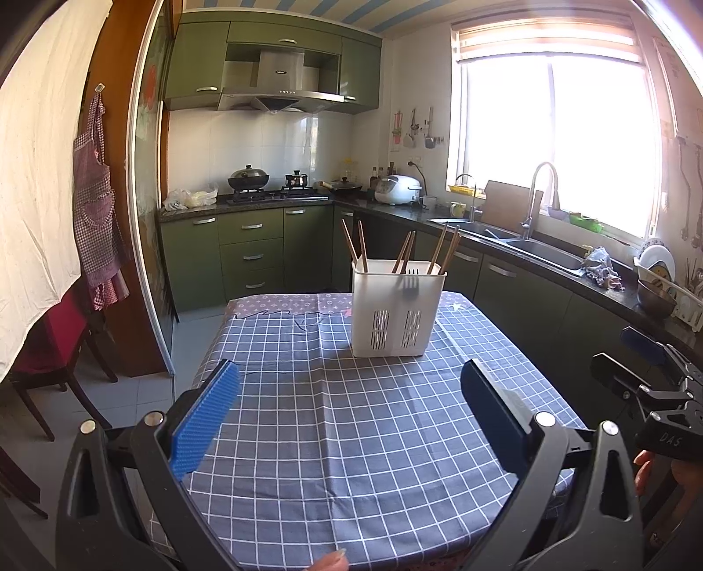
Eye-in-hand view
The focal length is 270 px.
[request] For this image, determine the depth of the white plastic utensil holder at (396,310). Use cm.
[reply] approximately 40.9 cm
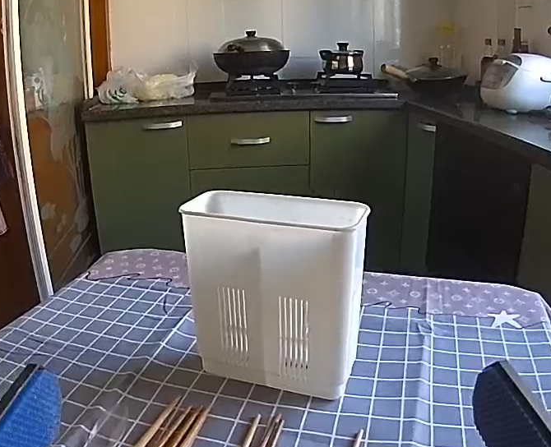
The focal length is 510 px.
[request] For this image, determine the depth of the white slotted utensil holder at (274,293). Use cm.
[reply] approximately 38.1 cm
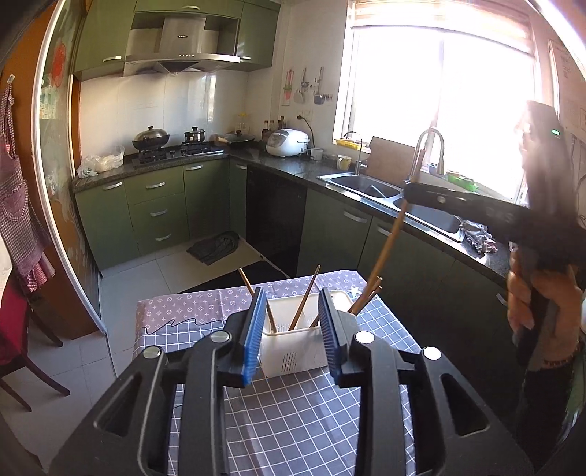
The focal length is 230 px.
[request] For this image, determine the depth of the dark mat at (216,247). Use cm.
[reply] approximately 186.6 cm
